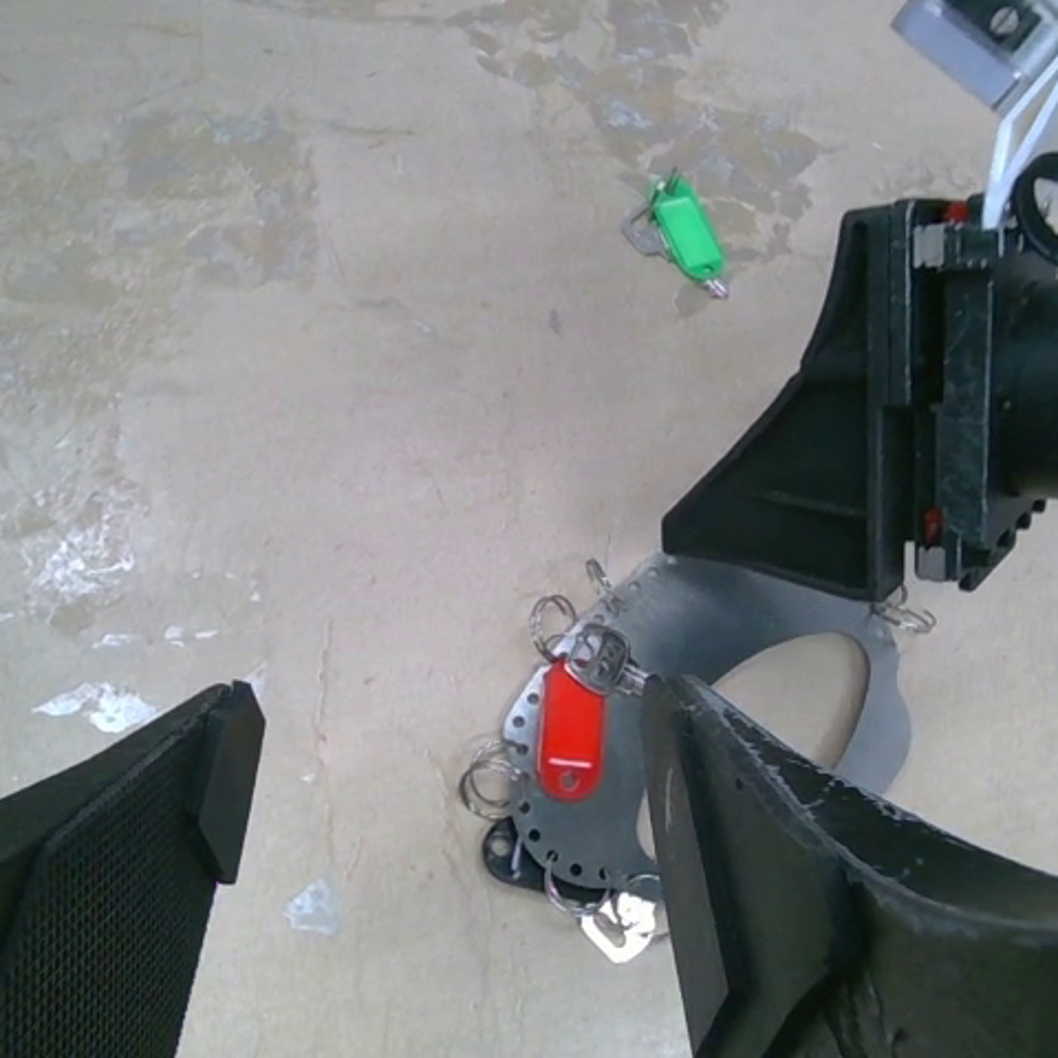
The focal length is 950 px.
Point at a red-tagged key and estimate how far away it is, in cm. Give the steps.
Pixel: (569, 732)
Edges: (567, 801), (577, 683)
Span in pixels = sqrt((577 - 567)**2 + (801 - 683)**2) = 118 px
Real span ~ 4.1 cm
Depth = focal length * real span / span in pixels = 950 * 4.1 / 118 = 33.0 cm
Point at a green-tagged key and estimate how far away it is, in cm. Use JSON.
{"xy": [686, 228], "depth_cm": 39.5}
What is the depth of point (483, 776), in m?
0.329
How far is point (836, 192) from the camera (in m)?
0.423
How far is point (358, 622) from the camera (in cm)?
33.5
